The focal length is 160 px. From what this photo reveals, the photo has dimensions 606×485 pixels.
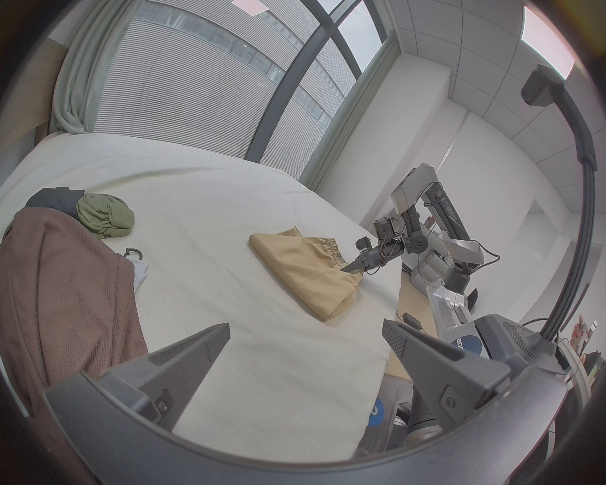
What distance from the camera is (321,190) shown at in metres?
2.26

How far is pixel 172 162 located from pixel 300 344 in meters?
0.78

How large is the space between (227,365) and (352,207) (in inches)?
85.54

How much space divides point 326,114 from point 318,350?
7.151 feet

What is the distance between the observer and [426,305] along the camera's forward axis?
5.827 ft

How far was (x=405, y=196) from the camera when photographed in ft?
1.25

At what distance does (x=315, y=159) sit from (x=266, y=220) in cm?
162.5

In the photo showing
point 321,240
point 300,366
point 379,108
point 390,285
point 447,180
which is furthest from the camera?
point 447,180

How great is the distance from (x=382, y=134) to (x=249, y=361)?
2415mm

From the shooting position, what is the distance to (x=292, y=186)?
1179mm

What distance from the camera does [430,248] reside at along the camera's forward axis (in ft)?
6.68

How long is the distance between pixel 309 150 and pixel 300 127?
0.35 m

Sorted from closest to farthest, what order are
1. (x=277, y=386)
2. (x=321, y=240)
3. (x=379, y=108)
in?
(x=277, y=386)
(x=321, y=240)
(x=379, y=108)

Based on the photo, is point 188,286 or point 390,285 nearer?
point 188,286

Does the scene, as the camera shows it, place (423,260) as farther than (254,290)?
Yes

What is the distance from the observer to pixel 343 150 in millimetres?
2000

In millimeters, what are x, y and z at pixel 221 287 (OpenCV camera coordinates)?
(-136, 74, 251)

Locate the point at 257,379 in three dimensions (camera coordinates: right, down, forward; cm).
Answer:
(-5.7, 17.1, 16.3)

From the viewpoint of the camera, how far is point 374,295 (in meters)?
0.48

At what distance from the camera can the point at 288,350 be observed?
0.22 meters

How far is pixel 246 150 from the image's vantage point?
139.1 centimetres

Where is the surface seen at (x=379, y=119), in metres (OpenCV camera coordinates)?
(0.993, -1.588, 1.679)

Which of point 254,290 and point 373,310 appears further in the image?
point 373,310
